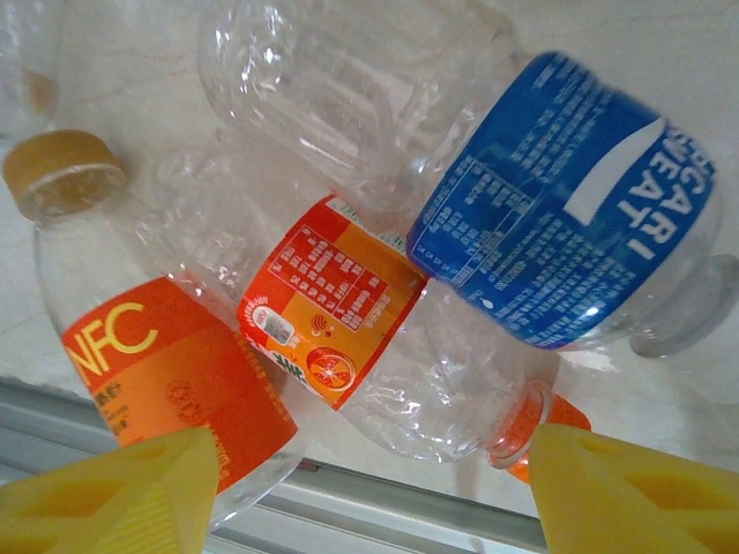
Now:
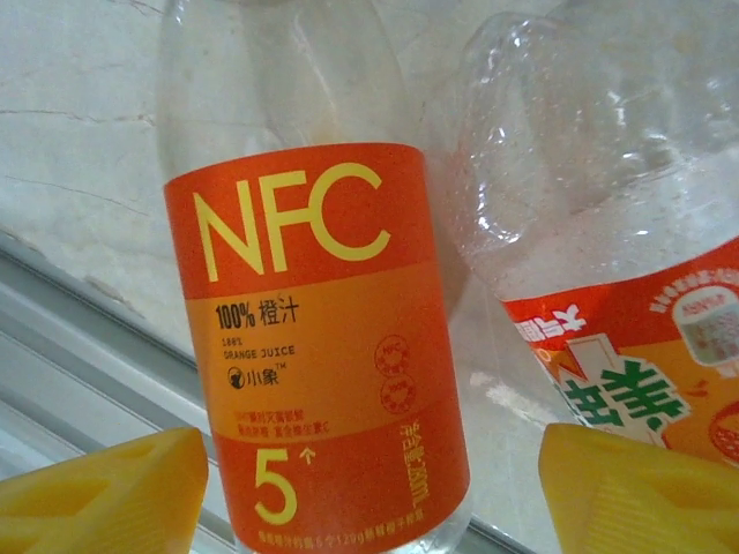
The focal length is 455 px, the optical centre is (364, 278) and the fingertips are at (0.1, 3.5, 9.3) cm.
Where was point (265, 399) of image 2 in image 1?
[127, 435]
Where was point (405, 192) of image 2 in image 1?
[160, 304]
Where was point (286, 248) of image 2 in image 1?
[105, 358]
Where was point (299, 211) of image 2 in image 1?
[103, 339]
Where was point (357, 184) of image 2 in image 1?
[128, 313]
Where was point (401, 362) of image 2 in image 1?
[185, 393]
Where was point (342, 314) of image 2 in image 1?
[142, 380]
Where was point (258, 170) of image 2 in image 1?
[80, 326]
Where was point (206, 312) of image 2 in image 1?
[95, 400]
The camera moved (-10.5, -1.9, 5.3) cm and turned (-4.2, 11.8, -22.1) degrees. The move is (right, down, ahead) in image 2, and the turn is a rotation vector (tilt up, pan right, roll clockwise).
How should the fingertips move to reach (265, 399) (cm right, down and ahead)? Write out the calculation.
Match in image 1: (127, 435)
Lens distortion: small
Without the rotation = (127, 435) rotated by (4.2, -11.8, 22.1) degrees = (-45, 288)
Parallax in x = -45 − 265 = -310 px
Pixels from centre = -45 − 364 = -409 px
Depth = (focal length × move right − pixels from centre × move ahead) / parallax = (455 × (-10.5) − (-409) × 5.3) / (-310) = (-4777.5 − (-2167.7)) / (-310) = -2609.8 / (-310) = 8.4 cm
Right of the camera = (x − centre x) × depth / focal length = (265 − 364) × 8.4 / 455 = -1.8 cm
Down from the camera = (y − centre y) × depth / focal length = (399 − 278) × 8.4 / 455 = 2.2 cm
From the fingertips = (right, down, depth) − fingertips = (-1.8, 2.2, 8.4) − (0.1, 3.5, 9.3) = (-1.9, -1.3, -0.9) cm
Between the fingers? maybe
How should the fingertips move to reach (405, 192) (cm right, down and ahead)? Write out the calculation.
Match in image 1: (160, 304)
Lens distortion: small
Without the rotation = (160, 304) rotated by (4.2, -11.8, 22.1) degrees = (48, 164)
Parallax in x = 48 − 405 = -357 px
Pixels from centre = 48 − 364 = -316 px
Depth = (focal length × move right − pixels from centre × move ahead) / parallax = (455 × (-10.5) − (-316) × 5.3) / (-357) = (-4777.5 − (-1674.8)) / (-357) = -3102.7 / (-357) = 8.7 cm
Right of the camera = (x − centre x) × depth / focal length = (405 − 364) × 8.7 / 455 = 0.8 cm
Down from the camera = (y − centre y) × depth / focal length = (192 − 278) × 8.7 / 455 = -1.6 cm
From the fingertips = (right, down, depth) − fingertips = (0.8, -1.6, 8.7) − (0.1, 3.5, 9.3) = (0.7, -5.1, -0.6) cm
Between the fingers? no
